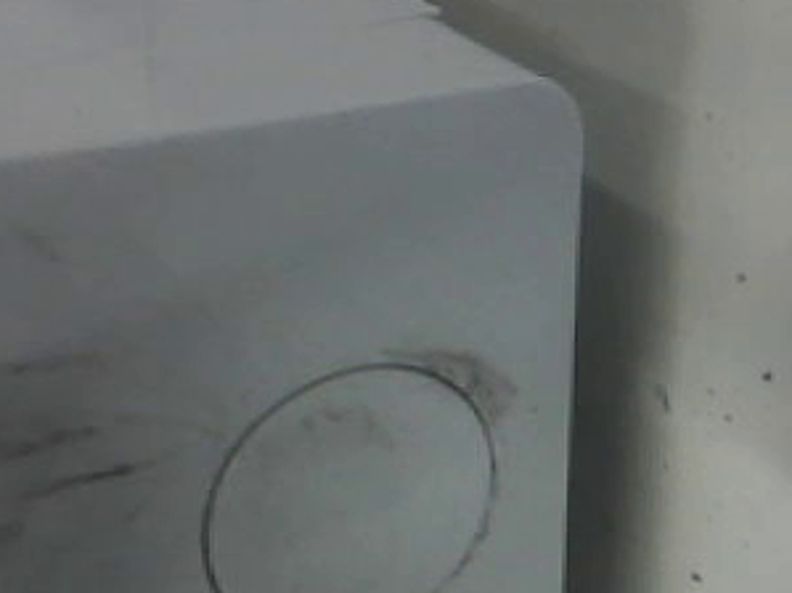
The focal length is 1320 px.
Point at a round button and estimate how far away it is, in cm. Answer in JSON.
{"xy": [353, 491], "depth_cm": 14.7}
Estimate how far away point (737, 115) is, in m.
0.146
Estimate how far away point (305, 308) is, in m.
0.135
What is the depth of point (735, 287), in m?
0.153
